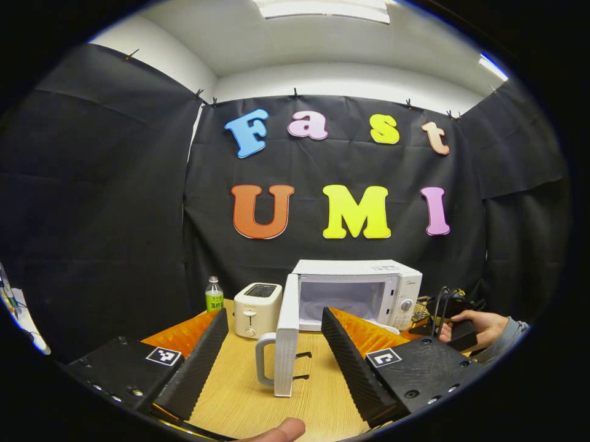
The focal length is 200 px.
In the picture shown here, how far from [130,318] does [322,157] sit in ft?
4.208

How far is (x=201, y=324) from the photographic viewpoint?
0.106 metres

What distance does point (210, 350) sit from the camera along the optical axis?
0.282 feet

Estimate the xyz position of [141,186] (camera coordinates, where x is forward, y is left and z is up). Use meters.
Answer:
(0.657, 0.674, 0.179)

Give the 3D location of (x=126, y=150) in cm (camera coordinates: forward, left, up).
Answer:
(56.2, 72.7, 35.8)

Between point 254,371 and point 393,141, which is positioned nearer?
point 254,371

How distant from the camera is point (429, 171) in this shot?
2.889 ft

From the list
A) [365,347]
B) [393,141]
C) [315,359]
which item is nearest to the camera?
[365,347]

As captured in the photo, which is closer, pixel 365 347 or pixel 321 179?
pixel 365 347

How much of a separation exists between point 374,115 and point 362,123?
126mm

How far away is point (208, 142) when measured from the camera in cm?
96.4

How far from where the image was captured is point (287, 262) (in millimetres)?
880

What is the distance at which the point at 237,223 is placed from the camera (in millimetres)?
900

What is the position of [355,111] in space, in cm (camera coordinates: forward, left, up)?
(95.1, -36.8, 73.3)

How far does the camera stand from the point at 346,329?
4.29 inches

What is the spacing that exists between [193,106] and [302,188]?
2.952 feet

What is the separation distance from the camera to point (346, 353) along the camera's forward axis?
8.5 centimetres

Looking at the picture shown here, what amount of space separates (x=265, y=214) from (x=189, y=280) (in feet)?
1.862

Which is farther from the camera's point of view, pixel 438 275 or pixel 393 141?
pixel 393 141

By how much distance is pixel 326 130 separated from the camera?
3.141 ft

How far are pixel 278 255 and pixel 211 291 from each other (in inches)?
16.11

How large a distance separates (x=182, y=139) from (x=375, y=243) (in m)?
1.167

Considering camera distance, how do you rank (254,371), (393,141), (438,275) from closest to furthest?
1. (254,371)
2. (438,275)
3. (393,141)
